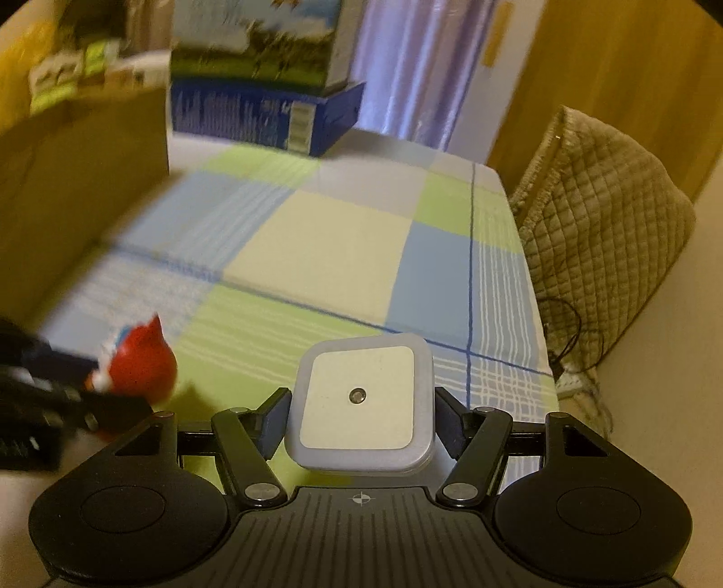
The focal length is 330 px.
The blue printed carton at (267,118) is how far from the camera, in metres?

0.419m or so.

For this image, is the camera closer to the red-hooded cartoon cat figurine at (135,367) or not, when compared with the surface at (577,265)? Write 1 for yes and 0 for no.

1

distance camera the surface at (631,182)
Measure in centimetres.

Around 44.9cm.

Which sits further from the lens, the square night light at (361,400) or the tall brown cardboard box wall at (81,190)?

The tall brown cardboard box wall is deeper.

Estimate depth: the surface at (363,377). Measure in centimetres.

Depth: 13.4cm.

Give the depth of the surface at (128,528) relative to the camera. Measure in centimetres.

About 3.7cm.

